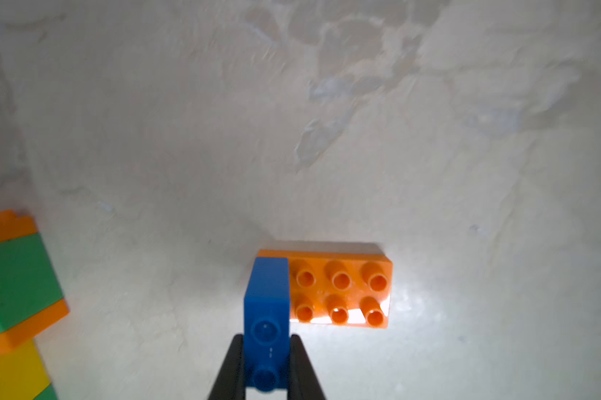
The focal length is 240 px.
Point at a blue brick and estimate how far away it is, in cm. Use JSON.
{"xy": [267, 300], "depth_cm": 8.5}
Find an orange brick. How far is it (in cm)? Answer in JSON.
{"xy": [341, 297], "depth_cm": 11.5}
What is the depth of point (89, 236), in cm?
13.0
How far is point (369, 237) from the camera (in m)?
0.11
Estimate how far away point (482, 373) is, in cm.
11.9
